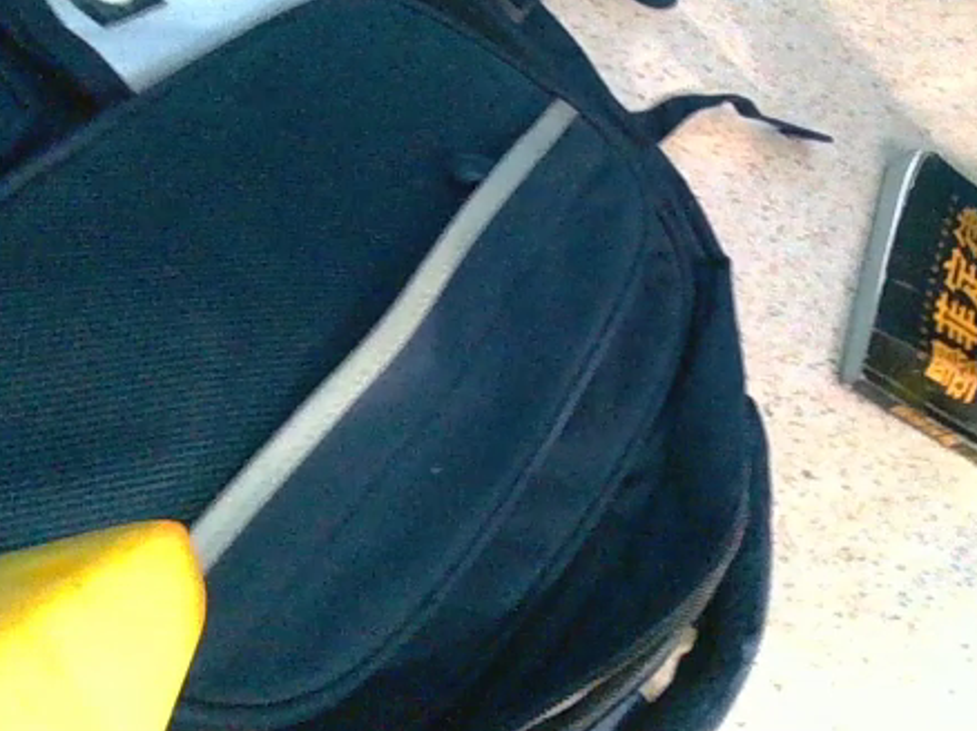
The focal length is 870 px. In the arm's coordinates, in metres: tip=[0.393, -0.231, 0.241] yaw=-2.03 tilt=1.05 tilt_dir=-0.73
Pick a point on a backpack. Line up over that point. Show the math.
Backpack: at (351, 306)
Where the gripper would land: (375, 672)
Gap right in the picture ≈ -0.021 m
Gap up in the picture ≈ 0.098 m
Picture right, in the arm's axes = (cos(yaw), sin(yaw)) = (cos(-2.03), sin(-2.03)) = (-0.443, -0.896)
Picture up, in the arm's axes = (-sin(yaw), cos(yaw)) = (0.896, -0.443)
Move = gap right × picture right + gap up × picture up = -0.021 × (-0.443, -0.896) + 0.098 × (0.896, -0.443) = (0.097, -0.025) m
Target = tip + move = (0.393, -0.231) + (0.097, -0.025) = (0.490, -0.256) m
Length of the move = √(0.097² + (-0.025)²) = 0.100 m
Lined up before moving (within 0.02 m)? 0.100 ≥ 0.02, so no
